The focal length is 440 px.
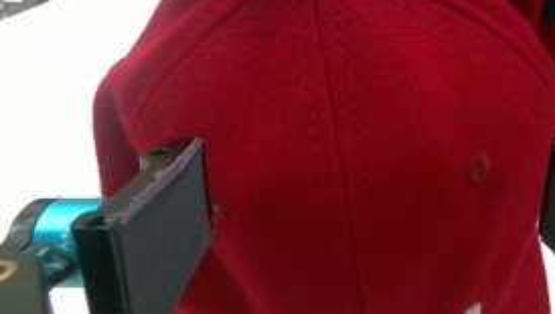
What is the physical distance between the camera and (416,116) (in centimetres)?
9.5

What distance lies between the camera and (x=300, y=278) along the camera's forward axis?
9.6 cm

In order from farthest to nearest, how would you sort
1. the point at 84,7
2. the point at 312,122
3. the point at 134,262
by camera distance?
the point at 84,7, the point at 312,122, the point at 134,262

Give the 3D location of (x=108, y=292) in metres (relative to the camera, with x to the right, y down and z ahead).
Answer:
(-0.023, 0.019, 0.065)

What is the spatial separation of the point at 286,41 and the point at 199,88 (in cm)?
2.2

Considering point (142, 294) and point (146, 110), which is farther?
point (146, 110)

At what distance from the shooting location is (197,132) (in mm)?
97

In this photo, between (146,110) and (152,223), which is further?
(146,110)

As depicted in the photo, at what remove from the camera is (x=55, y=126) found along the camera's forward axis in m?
0.347

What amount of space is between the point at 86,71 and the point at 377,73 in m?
0.358

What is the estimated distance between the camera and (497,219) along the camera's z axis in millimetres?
94

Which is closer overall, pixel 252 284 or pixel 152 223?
pixel 152 223

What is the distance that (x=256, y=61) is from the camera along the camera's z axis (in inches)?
3.95

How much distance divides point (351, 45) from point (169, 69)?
4.1 centimetres

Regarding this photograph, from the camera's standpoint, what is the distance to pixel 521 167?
3.65 inches

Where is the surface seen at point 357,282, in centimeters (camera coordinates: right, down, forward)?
(1.7, 2.7, 9.3)

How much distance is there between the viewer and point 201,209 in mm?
94

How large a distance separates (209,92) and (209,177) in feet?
0.060

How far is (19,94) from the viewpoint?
369mm

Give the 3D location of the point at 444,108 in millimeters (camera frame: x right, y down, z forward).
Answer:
(38, -11, 96)

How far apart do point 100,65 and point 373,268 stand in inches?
14.70

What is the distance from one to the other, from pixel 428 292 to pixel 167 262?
57 millimetres

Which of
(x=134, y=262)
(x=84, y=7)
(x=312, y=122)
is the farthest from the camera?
(x=84, y=7)
